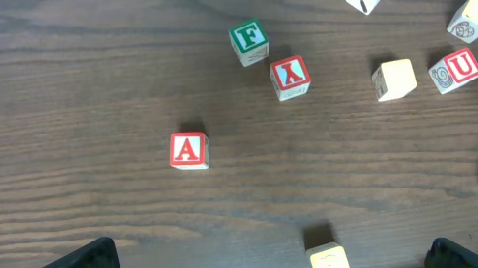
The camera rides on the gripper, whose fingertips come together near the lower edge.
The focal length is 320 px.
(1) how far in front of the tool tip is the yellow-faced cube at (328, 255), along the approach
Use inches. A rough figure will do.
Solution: About 5 in.
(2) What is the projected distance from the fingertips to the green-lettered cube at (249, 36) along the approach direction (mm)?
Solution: About 255 mm.
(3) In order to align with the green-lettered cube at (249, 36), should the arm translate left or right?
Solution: Left.
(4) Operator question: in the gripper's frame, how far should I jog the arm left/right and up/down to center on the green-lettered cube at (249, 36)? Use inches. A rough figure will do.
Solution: 1 in left; 1 in up.
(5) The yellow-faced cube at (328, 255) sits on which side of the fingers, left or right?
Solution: Right.
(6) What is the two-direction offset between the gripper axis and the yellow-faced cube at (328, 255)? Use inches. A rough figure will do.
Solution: 2 in right; 5 in down.
